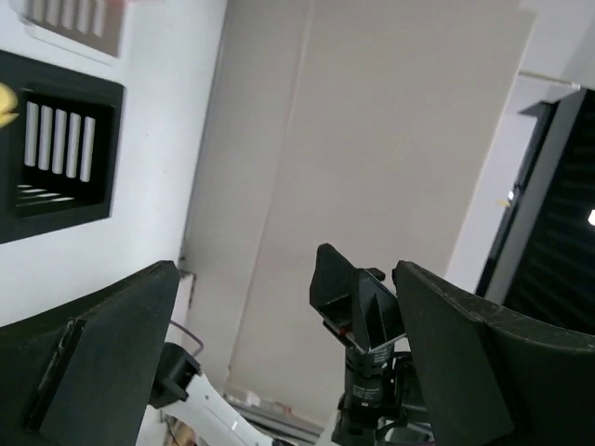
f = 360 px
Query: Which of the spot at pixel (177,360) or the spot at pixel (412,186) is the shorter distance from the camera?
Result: the spot at pixel (177,360)
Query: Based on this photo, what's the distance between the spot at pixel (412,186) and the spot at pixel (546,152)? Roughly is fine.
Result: 137in
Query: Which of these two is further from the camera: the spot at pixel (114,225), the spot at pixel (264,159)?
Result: the spot at pixel (264,159)
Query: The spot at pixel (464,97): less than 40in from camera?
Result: yes
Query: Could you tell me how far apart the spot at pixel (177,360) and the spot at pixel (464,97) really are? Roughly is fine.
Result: 27in
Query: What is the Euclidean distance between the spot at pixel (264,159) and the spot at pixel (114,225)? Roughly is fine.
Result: 15in
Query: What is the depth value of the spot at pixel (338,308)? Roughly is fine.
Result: 16in
